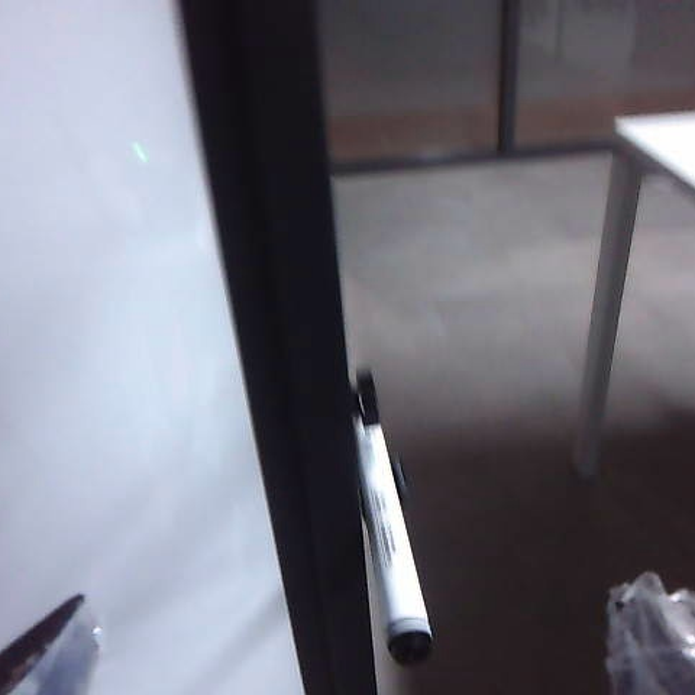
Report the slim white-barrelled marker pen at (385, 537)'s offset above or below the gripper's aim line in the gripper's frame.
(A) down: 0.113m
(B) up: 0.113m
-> A
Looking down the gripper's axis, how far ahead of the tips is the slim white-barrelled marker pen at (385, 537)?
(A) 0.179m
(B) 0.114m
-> B
